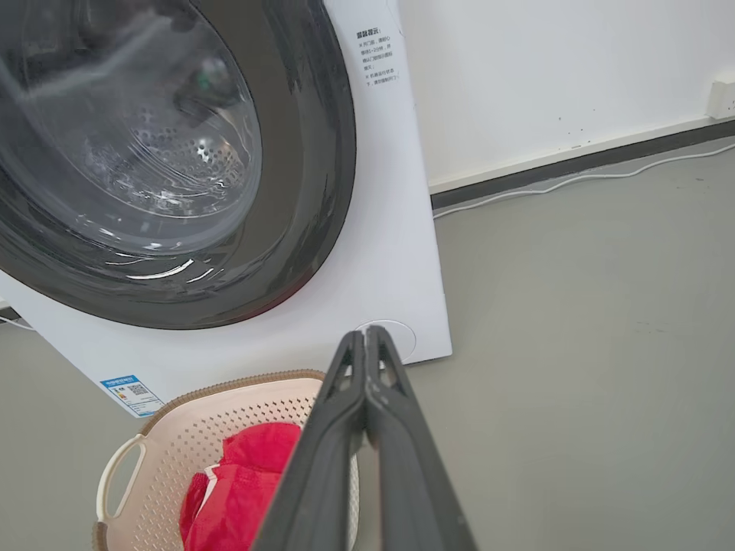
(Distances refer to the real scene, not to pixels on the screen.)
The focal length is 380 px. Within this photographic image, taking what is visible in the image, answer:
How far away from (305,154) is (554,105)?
74.6 centimetres

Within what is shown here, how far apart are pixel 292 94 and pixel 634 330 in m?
0.584

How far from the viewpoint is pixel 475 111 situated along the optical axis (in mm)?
846

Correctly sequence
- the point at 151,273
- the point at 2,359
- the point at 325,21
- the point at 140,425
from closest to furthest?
the point at 325,21 < the point at 151,273 < the point at 140,425 < the point at 2,359

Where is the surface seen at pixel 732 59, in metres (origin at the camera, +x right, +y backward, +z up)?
(0.805, -0.799, 0.478)

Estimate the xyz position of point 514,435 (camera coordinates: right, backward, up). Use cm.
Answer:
(20.0, -51.1, -21.6)

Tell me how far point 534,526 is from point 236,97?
1.875 feet

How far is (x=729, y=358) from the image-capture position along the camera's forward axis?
0.503 meters

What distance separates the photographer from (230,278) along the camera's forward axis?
45.5 cm

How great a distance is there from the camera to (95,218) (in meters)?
0.441

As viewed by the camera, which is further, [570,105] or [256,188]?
[570,105]

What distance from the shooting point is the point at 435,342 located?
23.64 inches

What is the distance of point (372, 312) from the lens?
54.9 centimetres

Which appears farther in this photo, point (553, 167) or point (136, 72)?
point (553, 167)

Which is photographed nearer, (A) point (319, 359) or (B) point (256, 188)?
(B) point (256, 188)

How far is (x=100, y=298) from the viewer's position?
472 millimetres

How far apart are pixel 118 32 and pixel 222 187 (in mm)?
169

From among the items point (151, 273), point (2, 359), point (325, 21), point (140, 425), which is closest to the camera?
point (325, 21)

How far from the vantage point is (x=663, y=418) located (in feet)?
1.555

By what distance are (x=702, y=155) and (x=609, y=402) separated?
675 millimetres

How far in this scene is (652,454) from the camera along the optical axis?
0.448 m

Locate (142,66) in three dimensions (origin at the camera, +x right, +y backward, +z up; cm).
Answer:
(-22.2, -36.0, 20.6)

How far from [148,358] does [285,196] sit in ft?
1.309
